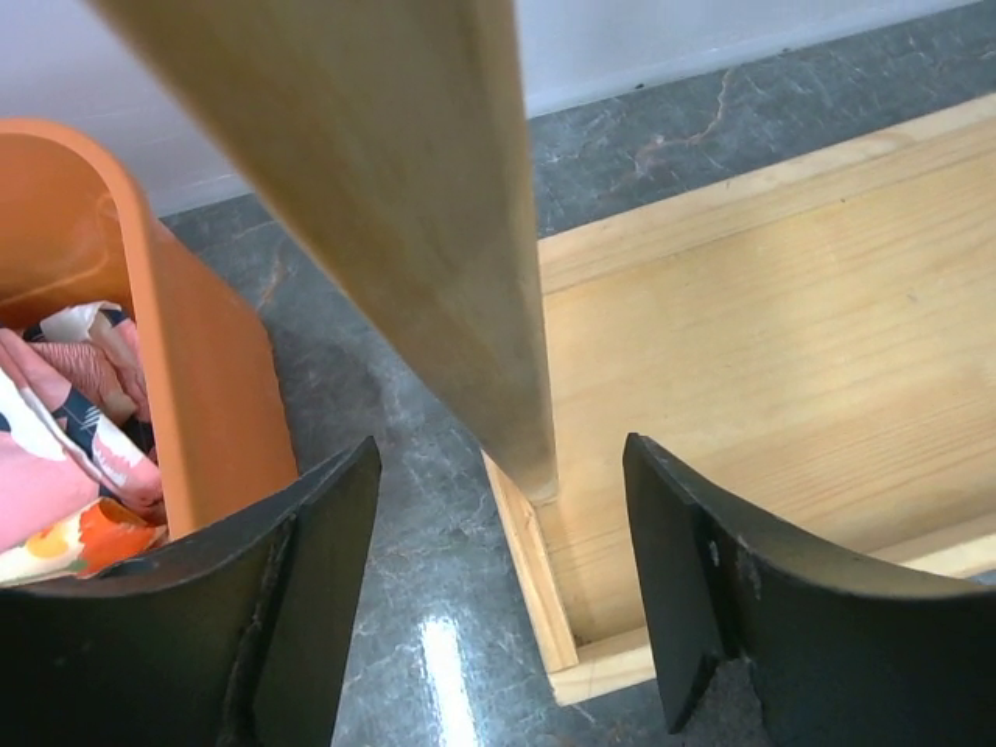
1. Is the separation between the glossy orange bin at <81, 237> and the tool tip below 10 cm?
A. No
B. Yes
A
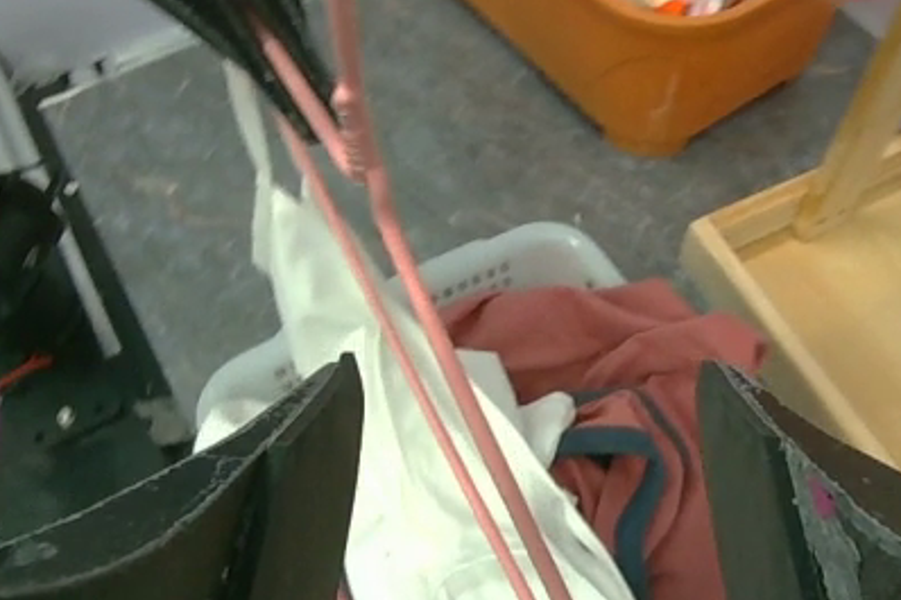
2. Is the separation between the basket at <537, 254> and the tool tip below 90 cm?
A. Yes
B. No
A
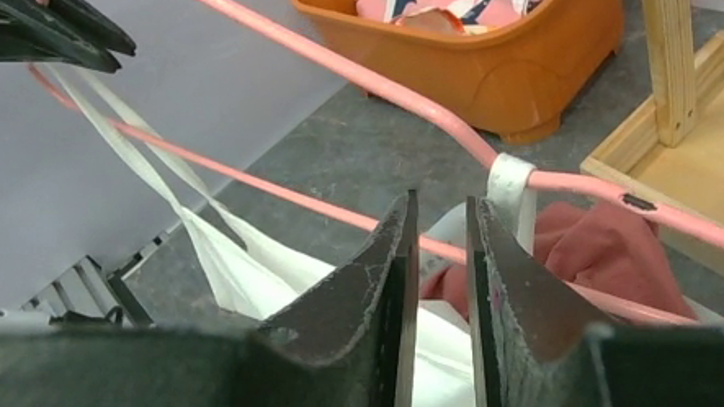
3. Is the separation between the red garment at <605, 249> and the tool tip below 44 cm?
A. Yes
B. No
A
